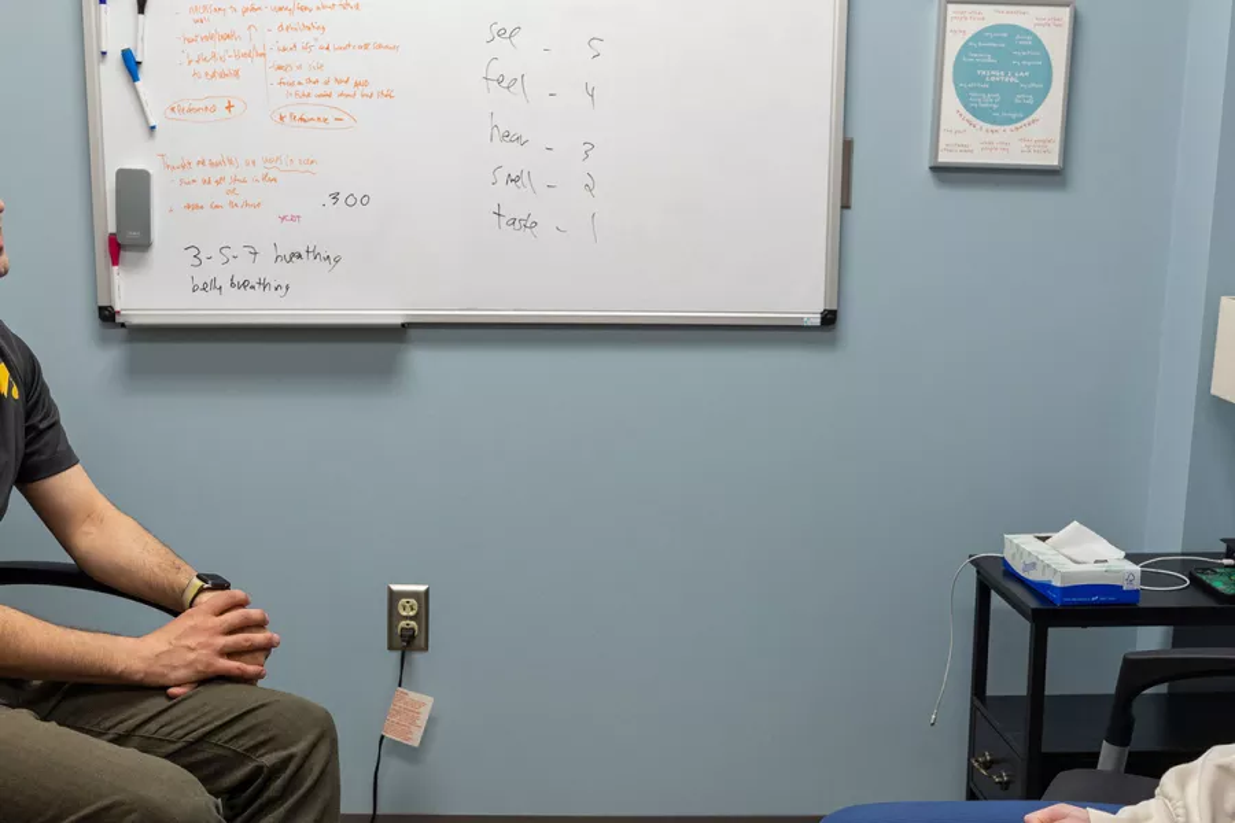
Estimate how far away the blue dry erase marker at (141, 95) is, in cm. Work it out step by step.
Edges: (125, 48), (156, 130)
Actual span parallel to the image plane ≈ 15.7 cm
Span in the image = √((156 − 125)² + (130 − 48)²) = 88 px
Focal length ≈ 1050 px
Depth = focal length × actual span ÷ span in the image = 1050 × 15.7 ÷ 88 = 187.3 cm
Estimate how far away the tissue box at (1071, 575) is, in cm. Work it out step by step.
Edges: (1003, 557), (1140, 596)
Actual span parallel to the image plane ≈ 22.6 cm
Span in the image = √((1140 − 1003)² + (596 − 557)²) = 142 px
Depth = focal length × actual span ÷ span in the image = 1050 × 22.6 ÷ 142 = 167.1 cm
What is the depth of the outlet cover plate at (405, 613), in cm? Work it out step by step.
Edges: (410, 584), (410, 651)
Actual span parallel to the image plane ≈ 13.0 cm
Span in the image = 651 − 584 = 67 px
Depth = focal length × actual span ÷ span in the image = 1050 × 13.0 ÷ 67 = 203.7 cm
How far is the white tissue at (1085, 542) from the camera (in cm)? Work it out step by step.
Edges: (1067, 524), (1122, 559)
Actual span parallel to the image plane ≈ 10.9 cm
Span in the image = √((1122 − 1067)² + (559 − 524)²) = 65 px
Depth = focal length × actual span ÷ span in the image = 1050 × 10.9 ÷ 65 = 176.1 cm
